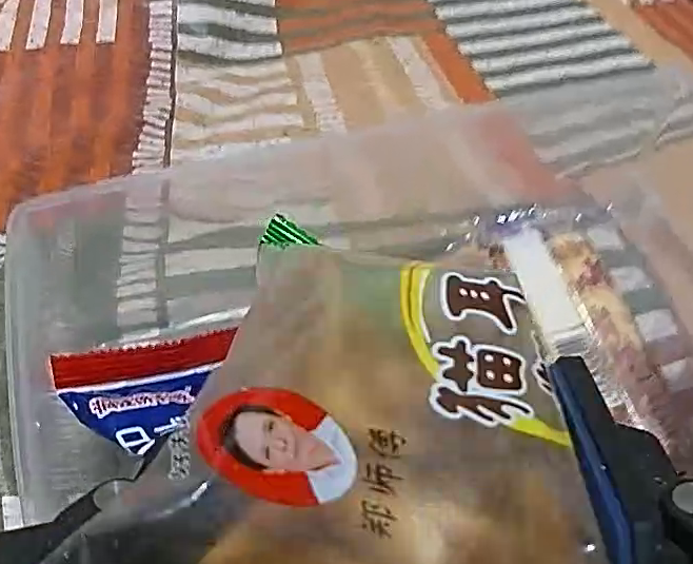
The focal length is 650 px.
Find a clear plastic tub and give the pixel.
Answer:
[72, 265]

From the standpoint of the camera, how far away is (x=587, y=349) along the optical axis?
8.03 inches

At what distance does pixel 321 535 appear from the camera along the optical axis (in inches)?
2.91

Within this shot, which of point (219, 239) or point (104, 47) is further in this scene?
point (104, 47)

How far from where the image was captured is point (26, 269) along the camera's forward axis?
168mm

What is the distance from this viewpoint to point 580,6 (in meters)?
0.444

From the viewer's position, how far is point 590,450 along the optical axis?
0.288ft

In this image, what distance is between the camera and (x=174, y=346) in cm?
17.5

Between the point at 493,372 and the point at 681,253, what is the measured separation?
0.685 feet

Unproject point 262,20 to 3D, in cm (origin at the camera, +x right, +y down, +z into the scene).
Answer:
(-6.2, -18.4, 43.2)

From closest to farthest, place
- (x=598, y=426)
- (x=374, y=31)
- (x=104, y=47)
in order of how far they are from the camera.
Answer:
(x=598, y=426) < (x=104, y=47) < (x=374, y=31)

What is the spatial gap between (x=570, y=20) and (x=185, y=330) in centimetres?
36.7

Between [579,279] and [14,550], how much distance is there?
0.198m

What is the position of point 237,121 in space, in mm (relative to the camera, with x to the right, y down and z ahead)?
(-63, -90, 359)

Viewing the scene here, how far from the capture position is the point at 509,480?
8.3cm

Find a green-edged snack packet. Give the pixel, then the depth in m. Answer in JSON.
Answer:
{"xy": [409, 475], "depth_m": 0.082}

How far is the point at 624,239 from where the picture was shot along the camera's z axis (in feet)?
0.884

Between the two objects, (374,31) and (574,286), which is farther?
(374,31)

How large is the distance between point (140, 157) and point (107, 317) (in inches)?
4.56
